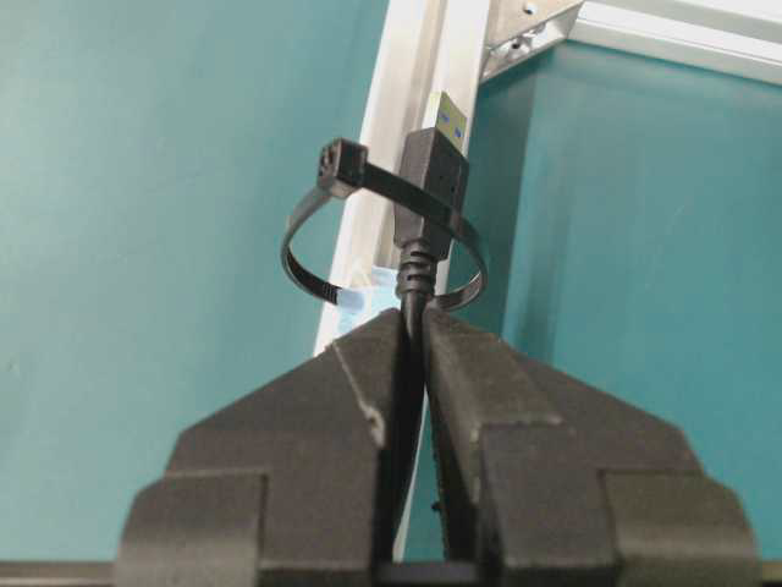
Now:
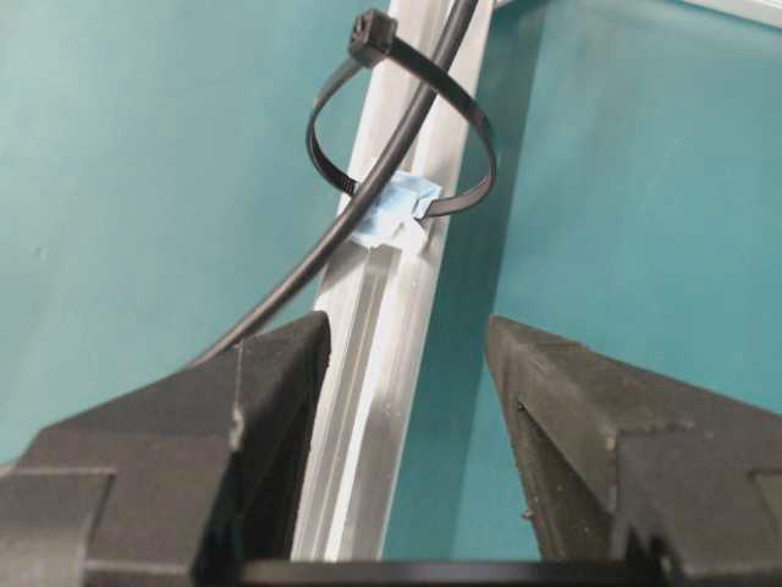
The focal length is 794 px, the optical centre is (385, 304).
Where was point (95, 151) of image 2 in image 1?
[70, 254]
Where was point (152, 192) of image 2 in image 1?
[129, 295]
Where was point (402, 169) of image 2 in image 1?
[387, 266]
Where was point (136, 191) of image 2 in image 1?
[113, 295]
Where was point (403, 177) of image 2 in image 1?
[387, 275]
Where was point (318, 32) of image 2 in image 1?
[299, 115]
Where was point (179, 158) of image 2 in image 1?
[157, 257]
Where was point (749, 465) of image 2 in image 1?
on the gripper
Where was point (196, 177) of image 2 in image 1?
[175, 277]
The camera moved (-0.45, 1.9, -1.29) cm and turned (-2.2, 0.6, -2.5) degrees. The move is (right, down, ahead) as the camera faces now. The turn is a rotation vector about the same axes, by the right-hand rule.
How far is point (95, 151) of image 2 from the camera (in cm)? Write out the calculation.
Same point in image 1: (70, 254)
Lens distortion: small
Corrected for the turn = (70, 254) rotated by (2.2, -0.6, 2.5) degrees = (62, 209)
Shift in y = 209 - 151 = 58 px
Pixels from centre = 209 - 304 = -95 px
Depth = (focal length · move down - pixels from centre · move ahead) / shift = (794 · 1.9 - (-95) · (-1.29)) / 58 = (1508.6 - 122.55) / 58 = 1386.05 / 58 = 23.9 cm
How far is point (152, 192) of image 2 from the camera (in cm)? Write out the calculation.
Same point in image 1: (129, 295)
Lens distortion: small
Corrected for the turn = (129, 295) rotated by (2.2, -0.6, 2.5) degrees = (121, 253)
Shift in y = 253 - 192 = 61 px
Pixels from centre = 253 - 304 = -51 px
Depth = (focal length · move down - pixels from centre · move ahead) / shift = (794 · 1.9 - (-51) · (-1.29)) / 61 = (1508.6 - 65.79) / 61 = 1442.81 / 61 = 23.7 cm
